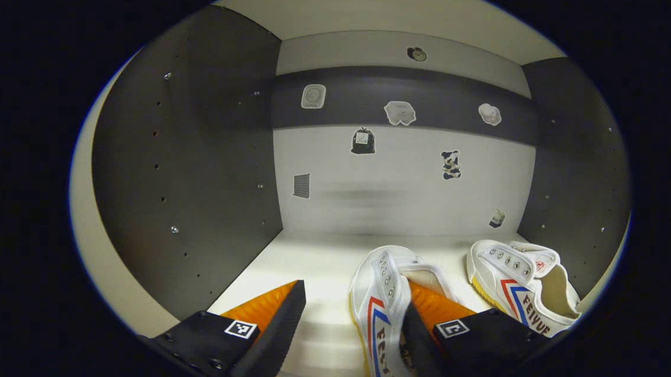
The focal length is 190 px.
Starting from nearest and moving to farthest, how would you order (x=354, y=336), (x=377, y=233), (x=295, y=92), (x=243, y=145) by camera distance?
(x=354, y=336), (x=243, y=145), (x=295, y=92), (x=377, y=233)

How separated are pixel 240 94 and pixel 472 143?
0.352 metres

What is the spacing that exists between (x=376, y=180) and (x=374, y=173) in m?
0.014

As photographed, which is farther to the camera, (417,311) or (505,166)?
(505,166)

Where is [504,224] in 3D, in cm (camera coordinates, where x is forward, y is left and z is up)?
(26.5, -35.0, -7.9)

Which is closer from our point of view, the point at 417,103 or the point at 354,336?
the point at 354,336

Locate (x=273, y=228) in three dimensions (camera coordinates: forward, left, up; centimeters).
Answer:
(31.8, 11.2, -8.0)

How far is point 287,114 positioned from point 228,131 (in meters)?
0.119

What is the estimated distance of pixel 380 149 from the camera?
0.902 feet

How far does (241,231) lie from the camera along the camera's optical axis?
8.86 inches

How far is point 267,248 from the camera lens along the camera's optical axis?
0.935ft

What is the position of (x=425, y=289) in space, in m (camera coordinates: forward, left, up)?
(0.109, -0.067, -0.085)

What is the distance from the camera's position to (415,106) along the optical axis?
23.9 centimetres

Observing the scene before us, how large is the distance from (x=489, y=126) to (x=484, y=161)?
70mm

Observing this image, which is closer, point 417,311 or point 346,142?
point 417,311

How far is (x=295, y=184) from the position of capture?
0.323 m

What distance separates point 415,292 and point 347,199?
22.2cm

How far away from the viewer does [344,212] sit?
12.81 inches

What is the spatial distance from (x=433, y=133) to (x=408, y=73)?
115mm

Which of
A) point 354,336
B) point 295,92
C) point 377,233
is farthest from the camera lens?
point 377,233

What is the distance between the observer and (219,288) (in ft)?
0.531

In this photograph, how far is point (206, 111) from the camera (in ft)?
0.489

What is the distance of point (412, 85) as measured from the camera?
0.227 m
